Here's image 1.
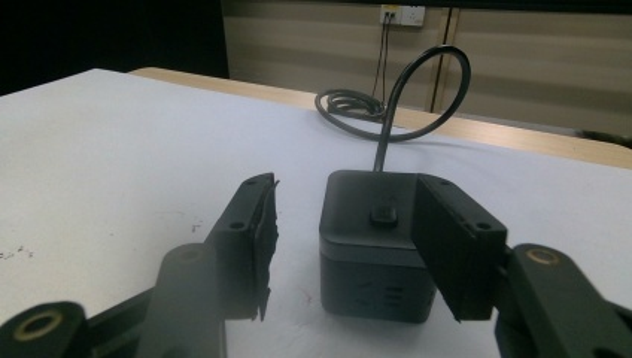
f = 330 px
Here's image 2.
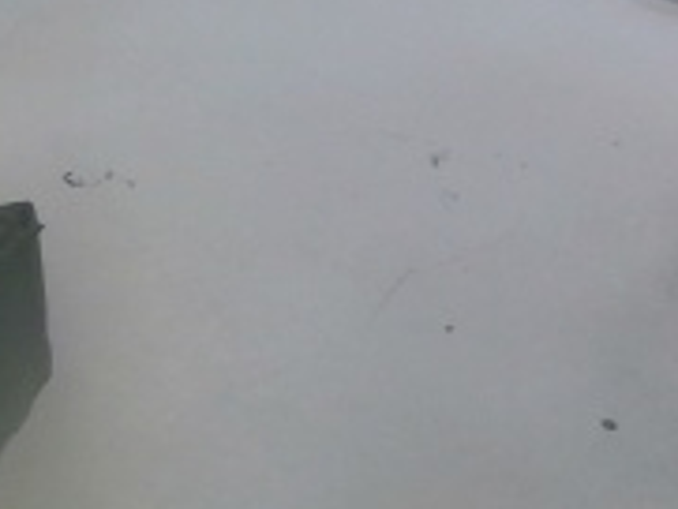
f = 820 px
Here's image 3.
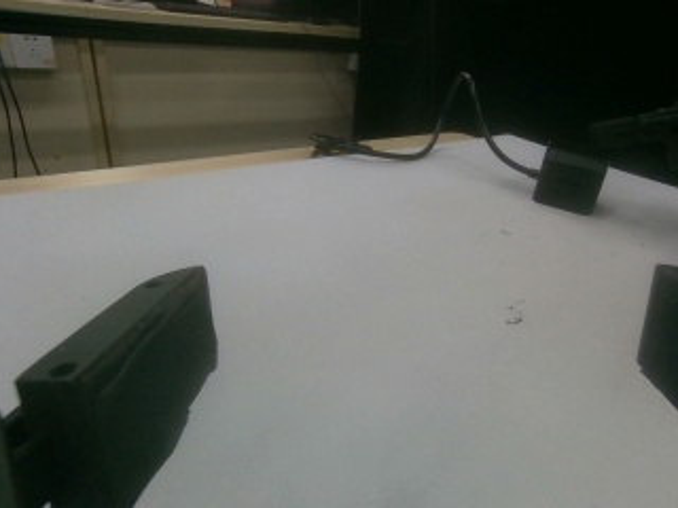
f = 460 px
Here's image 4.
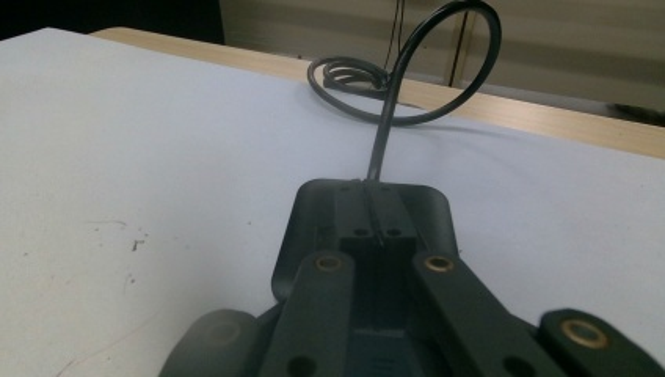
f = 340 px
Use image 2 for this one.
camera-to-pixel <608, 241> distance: 234 mm
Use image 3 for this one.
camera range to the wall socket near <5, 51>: 1156 mm
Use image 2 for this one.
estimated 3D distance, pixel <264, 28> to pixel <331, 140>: 133 mm
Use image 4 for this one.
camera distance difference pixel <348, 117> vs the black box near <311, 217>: 189 mm
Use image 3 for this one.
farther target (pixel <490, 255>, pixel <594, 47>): pixel <594, 47>
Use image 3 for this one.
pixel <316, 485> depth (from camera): 169 mm
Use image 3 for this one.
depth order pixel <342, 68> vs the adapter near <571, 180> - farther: pixel <342, 68>
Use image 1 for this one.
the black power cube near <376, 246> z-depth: 141 mm
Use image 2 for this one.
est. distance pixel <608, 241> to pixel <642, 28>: 174 mm
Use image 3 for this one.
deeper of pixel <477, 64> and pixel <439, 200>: pixel <477, 64>
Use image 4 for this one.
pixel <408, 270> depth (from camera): 75 mm
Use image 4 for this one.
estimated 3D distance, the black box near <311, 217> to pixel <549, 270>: 142 mm
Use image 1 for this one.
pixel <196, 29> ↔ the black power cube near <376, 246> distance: 1295 mm
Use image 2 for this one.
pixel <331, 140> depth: 299 mm
